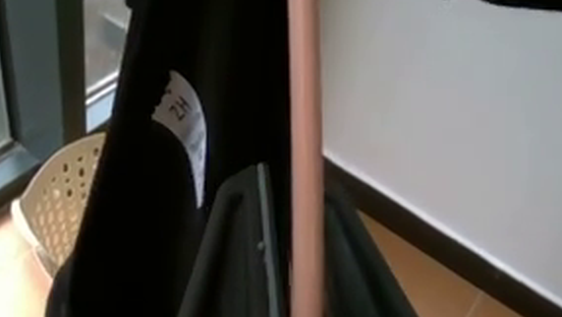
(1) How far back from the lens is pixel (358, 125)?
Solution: approximately 149.8 cm
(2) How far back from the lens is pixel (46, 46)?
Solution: approximately 120.1 cm
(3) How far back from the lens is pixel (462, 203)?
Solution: approximately 142.8 cm
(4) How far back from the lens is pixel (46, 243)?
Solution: approximately 117.2 cm
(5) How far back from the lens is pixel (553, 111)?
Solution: approximately 121.3 cm
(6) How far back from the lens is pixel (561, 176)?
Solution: approximately 126.6 cm
